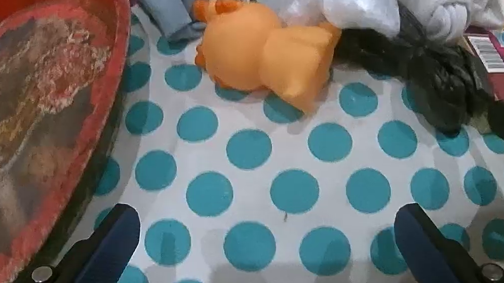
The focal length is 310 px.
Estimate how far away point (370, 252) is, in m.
0.134
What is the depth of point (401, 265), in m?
0.130
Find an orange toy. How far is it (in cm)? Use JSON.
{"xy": [269, 52], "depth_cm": 15.1}
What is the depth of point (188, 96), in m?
0.187
